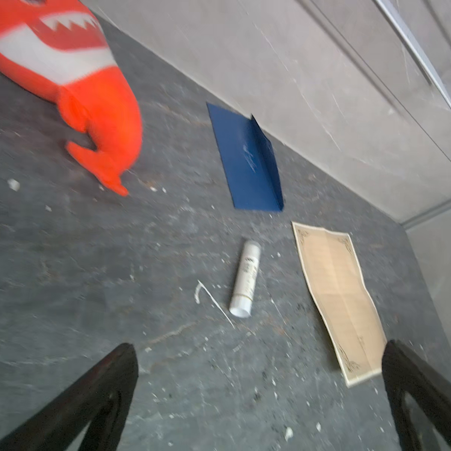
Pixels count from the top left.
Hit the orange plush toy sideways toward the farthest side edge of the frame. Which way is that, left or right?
Right

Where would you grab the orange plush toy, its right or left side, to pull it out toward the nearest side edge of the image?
Left

